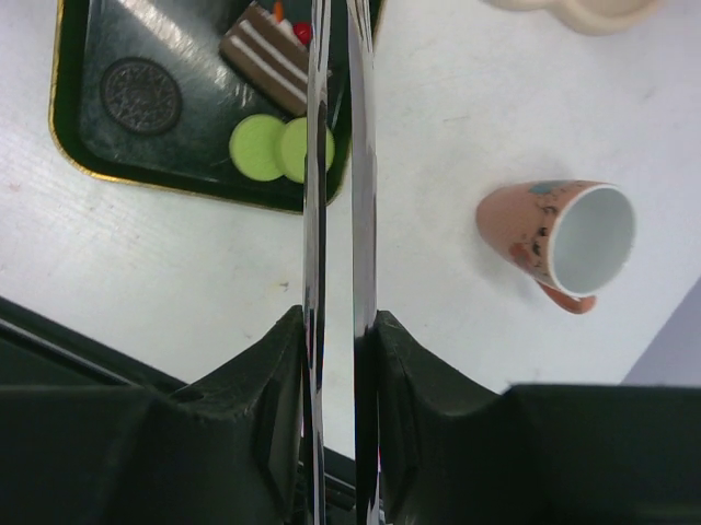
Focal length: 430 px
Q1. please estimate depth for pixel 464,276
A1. 39.4cm

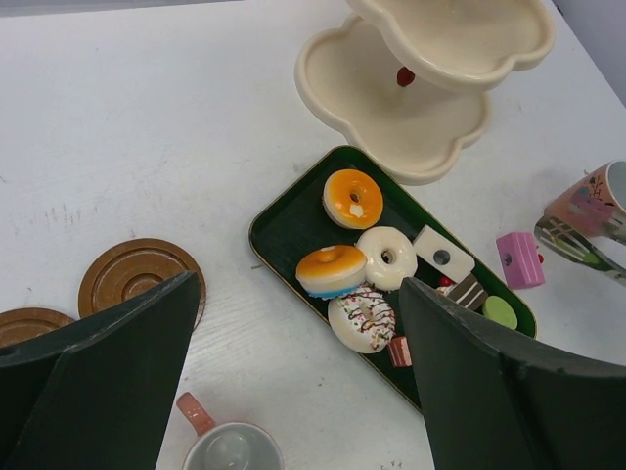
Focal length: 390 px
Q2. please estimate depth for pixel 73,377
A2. 7.3cm

